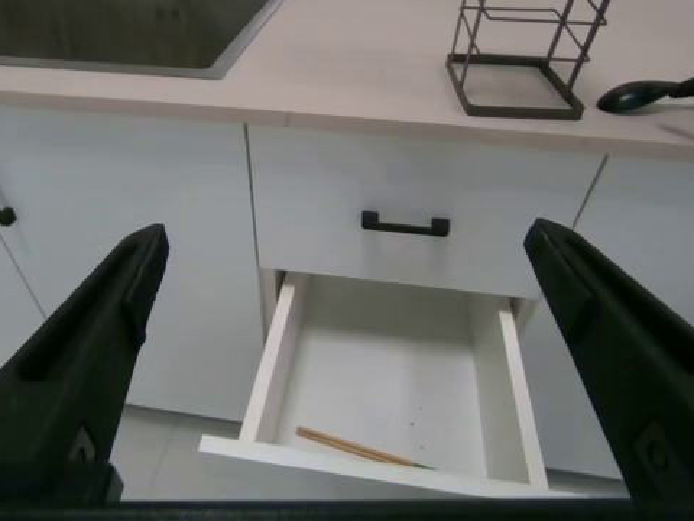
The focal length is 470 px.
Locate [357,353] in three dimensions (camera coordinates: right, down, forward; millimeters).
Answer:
(16, 152, 766)

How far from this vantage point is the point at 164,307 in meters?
0.717

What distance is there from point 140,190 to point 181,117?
136mm

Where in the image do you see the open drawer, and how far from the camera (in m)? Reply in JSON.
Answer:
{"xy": [398, 384], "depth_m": 0.731}

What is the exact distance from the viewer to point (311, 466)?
44.9 centimetres

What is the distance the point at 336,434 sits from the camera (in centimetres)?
66.2

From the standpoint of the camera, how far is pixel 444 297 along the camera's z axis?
0.864 meters

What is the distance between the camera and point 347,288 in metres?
0.861

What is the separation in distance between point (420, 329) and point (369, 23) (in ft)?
1.639

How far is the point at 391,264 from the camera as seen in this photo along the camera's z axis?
0.622 metres

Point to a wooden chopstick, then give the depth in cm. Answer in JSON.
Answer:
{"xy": [354, 446], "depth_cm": 65.0}

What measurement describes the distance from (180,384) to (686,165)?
802 millimetres

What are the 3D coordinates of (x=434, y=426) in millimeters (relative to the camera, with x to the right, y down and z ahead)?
(124, 239, 685)

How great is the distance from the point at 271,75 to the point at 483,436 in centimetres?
55.7

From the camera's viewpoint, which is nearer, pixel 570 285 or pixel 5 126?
pixel 570 285

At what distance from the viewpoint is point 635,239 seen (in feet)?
1.852

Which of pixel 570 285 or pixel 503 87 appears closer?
pixel 570 285

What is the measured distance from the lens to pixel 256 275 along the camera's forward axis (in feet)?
2.155

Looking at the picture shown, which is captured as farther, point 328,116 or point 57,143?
point 57,143
